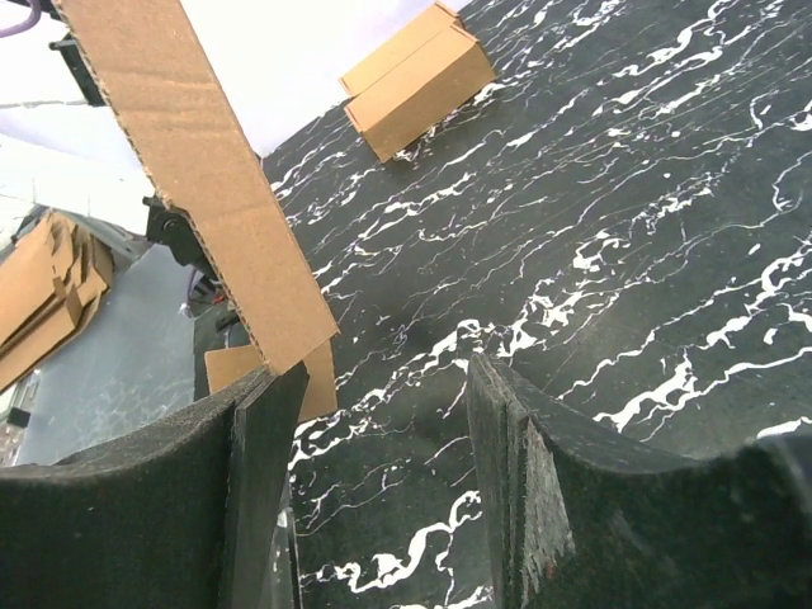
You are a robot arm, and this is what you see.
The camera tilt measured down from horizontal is 43°.
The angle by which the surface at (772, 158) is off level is 0°.
